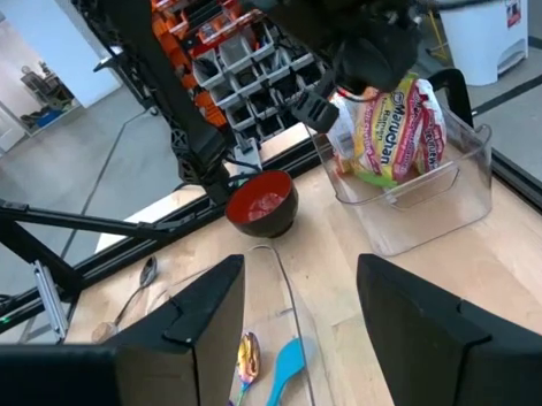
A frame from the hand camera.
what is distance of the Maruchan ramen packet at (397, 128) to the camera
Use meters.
About 0.467m

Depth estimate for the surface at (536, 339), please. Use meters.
About 0.060m

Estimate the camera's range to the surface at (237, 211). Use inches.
About 22.8in

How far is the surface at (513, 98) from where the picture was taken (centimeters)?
About 176.4cm

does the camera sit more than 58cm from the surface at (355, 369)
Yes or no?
No

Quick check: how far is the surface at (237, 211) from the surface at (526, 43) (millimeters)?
About 2029mm

